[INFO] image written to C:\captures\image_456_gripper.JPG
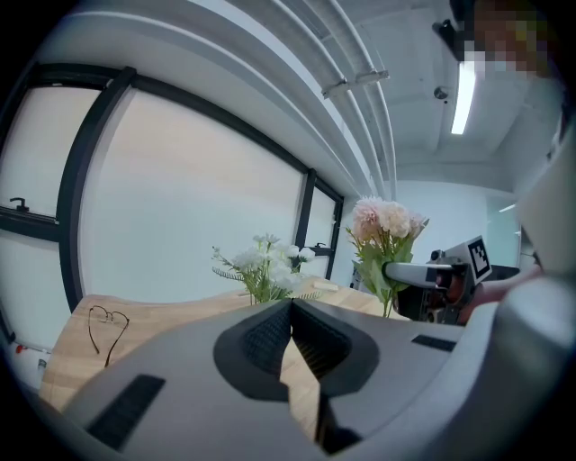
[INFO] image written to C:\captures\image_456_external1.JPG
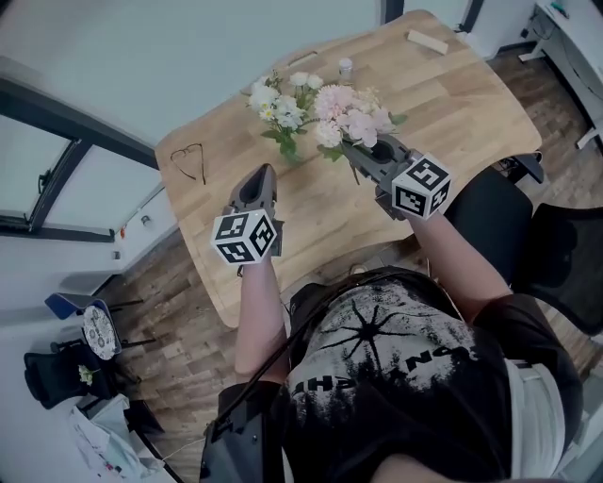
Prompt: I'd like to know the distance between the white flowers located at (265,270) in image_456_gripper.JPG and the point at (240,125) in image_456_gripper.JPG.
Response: A string stretched from the white flowers located at (265,270) in image_456_gripper.JPG to the point at (240,125) in image_456_gripper.JPG would measure 1028 mm.

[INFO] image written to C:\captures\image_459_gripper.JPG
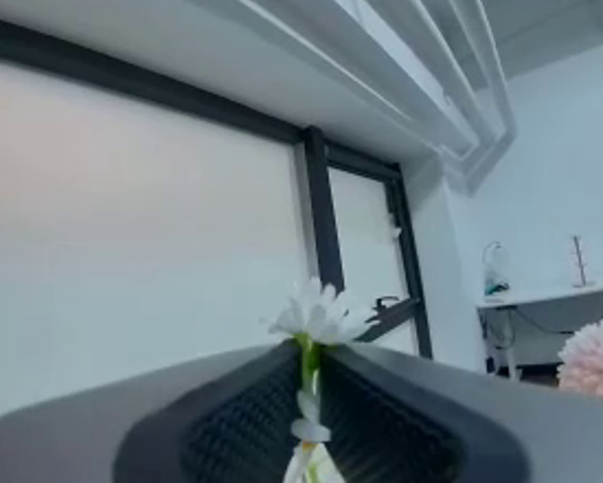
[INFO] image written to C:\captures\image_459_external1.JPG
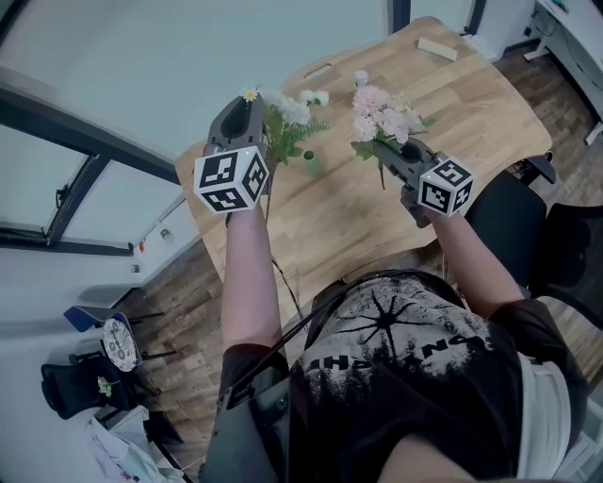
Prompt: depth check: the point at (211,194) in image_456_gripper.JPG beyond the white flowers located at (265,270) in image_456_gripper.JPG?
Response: yes

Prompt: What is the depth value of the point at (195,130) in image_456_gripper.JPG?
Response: The estimated depth of the point at (195,130) in image_456_gripper.JPG from the camera is 630 mm.

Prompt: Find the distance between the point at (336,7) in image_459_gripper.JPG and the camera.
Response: The depth of the point at (336,7) in image_459_gripper.JPG is 912 mm.

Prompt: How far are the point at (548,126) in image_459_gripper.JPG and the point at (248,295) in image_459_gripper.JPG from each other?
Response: In the real scene, the point at (548,126) in image_459_gripper.JPG and the point at (248,295) in image_459_gripper.JPG are separated by 2687 mm, point to point.

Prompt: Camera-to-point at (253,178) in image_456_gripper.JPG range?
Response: The point at (253,178) in image_456_gripper.JPG has a depth from the camera of 997 mm.

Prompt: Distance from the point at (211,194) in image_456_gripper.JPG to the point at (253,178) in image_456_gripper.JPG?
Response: The estimated distance from the point at (211,194) in image_456_gripper.JPG to the point at (253,178) in image_456_gripper.JPG is 350 mm.

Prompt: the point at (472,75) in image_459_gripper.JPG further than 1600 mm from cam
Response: yes

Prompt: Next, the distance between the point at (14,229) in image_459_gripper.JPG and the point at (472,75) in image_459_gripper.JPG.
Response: From the point at (14,229) in image_459_gripper.JPG to the point at (472,75) in image_459_gripper.JPG it is 3292 mm.

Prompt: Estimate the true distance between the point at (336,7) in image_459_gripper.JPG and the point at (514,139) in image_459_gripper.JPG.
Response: The Euclidean distance from the point at (336,7) in image_459_gripper.JPG to the point at (514,139) in image_459_gripper.JPG measures 2223 mm.

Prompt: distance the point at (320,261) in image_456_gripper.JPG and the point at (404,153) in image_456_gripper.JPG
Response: The Euclidean distance from the point at (320,261) in image_456_gripper.JPG to the point at (404,153) in image_456_gripper.JPG measures 3105 mm.

